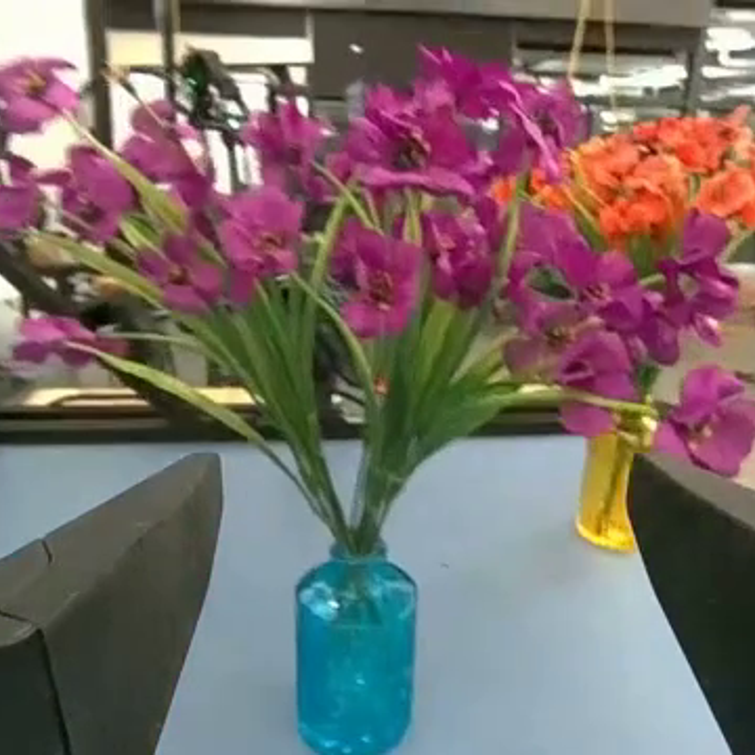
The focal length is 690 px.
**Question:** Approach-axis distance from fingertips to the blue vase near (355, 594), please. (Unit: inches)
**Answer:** 7 inches

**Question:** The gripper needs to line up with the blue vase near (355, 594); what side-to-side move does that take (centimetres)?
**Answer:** Left 2 centimetres

